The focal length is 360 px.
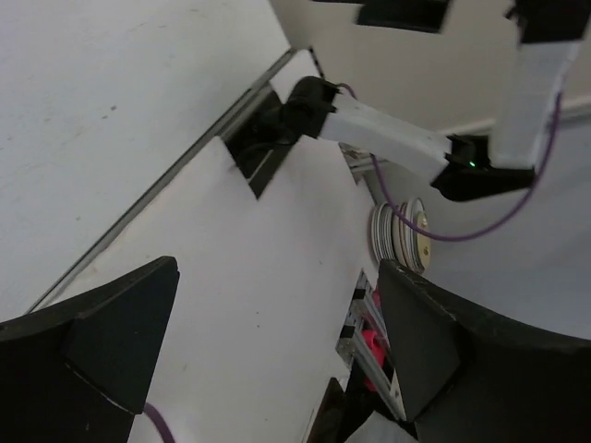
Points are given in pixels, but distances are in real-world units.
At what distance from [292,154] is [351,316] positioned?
1.307ft

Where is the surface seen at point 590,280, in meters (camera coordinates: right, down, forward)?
(0.804, 0.147, 0.954)

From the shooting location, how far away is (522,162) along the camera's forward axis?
49.5 centimetres

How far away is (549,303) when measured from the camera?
3.348ft

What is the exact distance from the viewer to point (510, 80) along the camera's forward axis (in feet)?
1.41

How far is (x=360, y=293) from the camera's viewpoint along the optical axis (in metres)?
0.87

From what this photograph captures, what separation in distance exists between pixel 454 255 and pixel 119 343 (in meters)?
1.14

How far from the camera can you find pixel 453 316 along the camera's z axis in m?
0.09

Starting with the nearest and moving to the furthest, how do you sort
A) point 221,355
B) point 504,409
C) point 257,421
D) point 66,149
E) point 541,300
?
point 504,409 < point 66,149 < point 221,355 < point 257,421 < point 541,300

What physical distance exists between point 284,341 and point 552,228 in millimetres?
795

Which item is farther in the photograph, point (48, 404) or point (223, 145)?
point (223, 145)

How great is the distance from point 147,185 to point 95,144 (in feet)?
0.24

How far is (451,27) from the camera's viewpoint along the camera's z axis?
0.72m

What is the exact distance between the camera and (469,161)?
533mm

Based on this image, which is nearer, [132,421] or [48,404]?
[48,404]

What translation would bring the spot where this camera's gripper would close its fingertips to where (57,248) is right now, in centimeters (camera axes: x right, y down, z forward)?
(-22.0, 0.6, 20.2)

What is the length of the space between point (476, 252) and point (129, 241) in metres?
0.99

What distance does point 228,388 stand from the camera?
50.6cm

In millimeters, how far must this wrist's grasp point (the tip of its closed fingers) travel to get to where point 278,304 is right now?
485

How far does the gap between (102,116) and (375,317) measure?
0.72 m

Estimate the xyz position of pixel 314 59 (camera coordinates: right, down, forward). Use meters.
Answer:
(0.060, -0.382, 0.832)

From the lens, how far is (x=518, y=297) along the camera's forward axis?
3.467 feet

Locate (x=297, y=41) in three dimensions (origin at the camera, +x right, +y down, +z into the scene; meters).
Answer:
(0.022, -0.428, 0.838)

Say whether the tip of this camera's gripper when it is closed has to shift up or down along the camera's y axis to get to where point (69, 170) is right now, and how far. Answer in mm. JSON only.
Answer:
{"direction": "up", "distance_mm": 73}

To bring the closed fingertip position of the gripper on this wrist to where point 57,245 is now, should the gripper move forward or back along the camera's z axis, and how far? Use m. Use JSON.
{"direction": "forward", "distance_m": 0.202}

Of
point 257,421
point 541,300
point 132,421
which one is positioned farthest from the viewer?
point 541,300

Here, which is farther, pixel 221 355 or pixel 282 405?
pixel 282 405
